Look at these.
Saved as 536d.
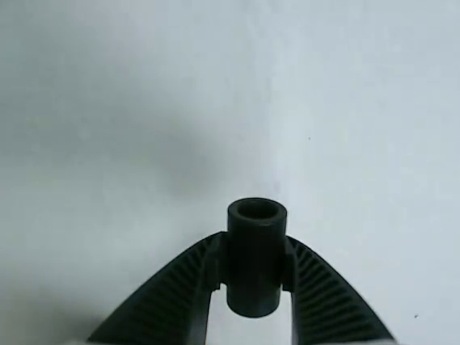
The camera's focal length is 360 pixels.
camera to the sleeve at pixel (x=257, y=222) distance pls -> 0.119 m
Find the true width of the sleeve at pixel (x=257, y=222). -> 0.020 m
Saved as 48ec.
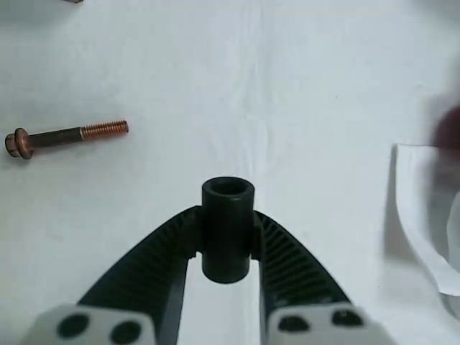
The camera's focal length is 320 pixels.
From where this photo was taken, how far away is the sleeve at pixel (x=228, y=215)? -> 0.117 m
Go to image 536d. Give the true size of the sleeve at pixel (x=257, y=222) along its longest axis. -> 0.043 m
